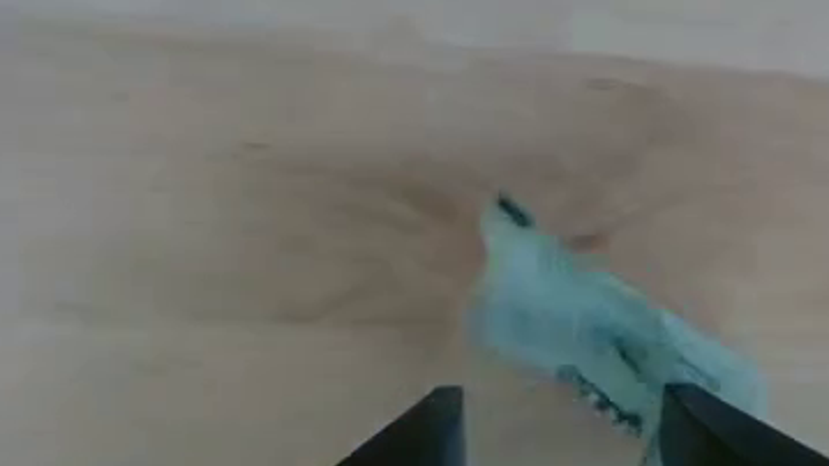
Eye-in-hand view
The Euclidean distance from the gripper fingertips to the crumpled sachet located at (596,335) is 1.3 cm.
